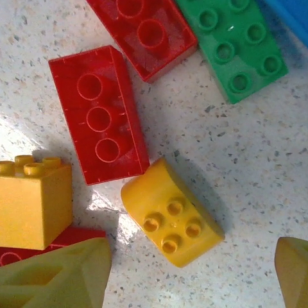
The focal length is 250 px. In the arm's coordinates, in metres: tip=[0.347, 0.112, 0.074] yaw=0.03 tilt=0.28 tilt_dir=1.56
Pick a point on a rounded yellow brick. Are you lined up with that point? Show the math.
Rounded yellow brick: at (173, 214)
Spot straight below the gripper: (190, 206)
Gap right in the picture ≈ -0.009 m
Gap up in the picture ≈ -0.003 m
Picture right, in the arm's axes = (cos(yaw), sin(yaw)) = (cos(0.03), sin(0.03)) = (1.000, 0.030)
Picture up, in the arm's axes = (-sin(yaw), cos(yaw)) = (-0.030, 1.000)
Move = gap right * picture right + gap up * picture up = -0.009 * (1.000, 0.030) + (-0.003) * (-0.030, 1.000) = (-0.009, -0.003) m
Target = tip + move = (0.347, 0.112) + (-0.009, -0.003) = (0.338, 0.109) m
Distance to move = sqrt((-0.009)^2 + (-0.003)^2) = 0.009 m
Lined up (within 0.02 m)? 0.009 < 0.02, so yes
